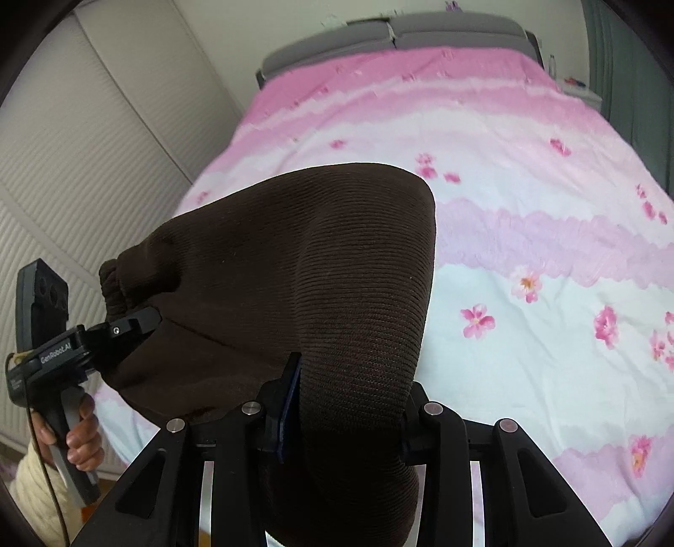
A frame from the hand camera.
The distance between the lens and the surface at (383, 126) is 0.608 metres.
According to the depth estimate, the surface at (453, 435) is 0.062 metres from the camera.
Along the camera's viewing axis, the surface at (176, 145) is 1.242 metres out.
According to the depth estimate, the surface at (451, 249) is 0.382 metres from the camera.
